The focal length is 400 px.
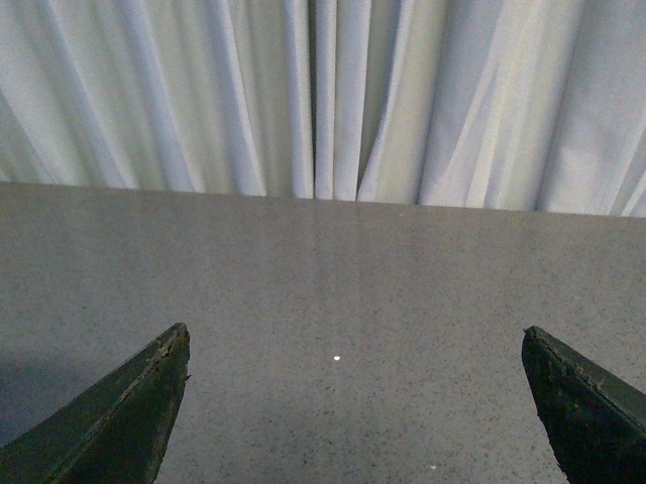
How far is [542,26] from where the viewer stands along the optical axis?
507mm

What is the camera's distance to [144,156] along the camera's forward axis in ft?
2.473

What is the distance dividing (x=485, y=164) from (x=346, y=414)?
43.4cm

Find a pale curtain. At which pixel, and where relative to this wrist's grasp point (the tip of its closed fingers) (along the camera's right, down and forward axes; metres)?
[324, 91], offset (-0.006, -0.244, 0.470)

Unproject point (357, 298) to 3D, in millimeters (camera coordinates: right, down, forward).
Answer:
(41, 63, 482)

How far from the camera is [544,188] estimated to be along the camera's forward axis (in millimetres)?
630

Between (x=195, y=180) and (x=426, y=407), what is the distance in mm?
577

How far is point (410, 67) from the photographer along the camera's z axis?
1.815ft

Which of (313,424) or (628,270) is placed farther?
(628,270)

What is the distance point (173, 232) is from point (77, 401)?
596 millimetres

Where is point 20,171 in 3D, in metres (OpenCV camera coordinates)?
(-0.607, -0.150, 0.798)

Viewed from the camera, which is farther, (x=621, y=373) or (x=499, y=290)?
(x=499, y=290)

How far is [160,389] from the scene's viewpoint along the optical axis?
83 mm

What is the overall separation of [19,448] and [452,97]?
586 mm

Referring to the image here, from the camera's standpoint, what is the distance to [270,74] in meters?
0.608

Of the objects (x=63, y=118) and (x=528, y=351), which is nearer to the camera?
(x=528, y=351)

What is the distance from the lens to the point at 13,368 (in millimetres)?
403

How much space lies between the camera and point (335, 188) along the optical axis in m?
0.683
